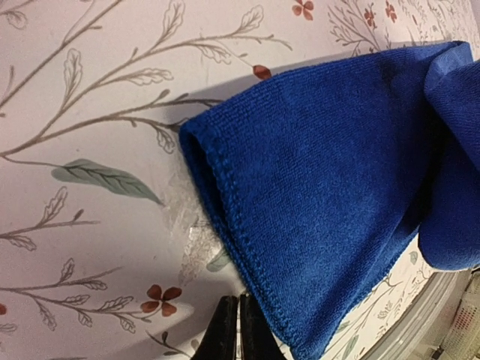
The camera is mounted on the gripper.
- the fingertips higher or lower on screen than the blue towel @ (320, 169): Lower.
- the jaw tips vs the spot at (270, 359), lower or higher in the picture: Higher.
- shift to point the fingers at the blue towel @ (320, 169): Right 34 millimetres, up 46 millimetres.
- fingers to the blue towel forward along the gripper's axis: 32 millimetres.
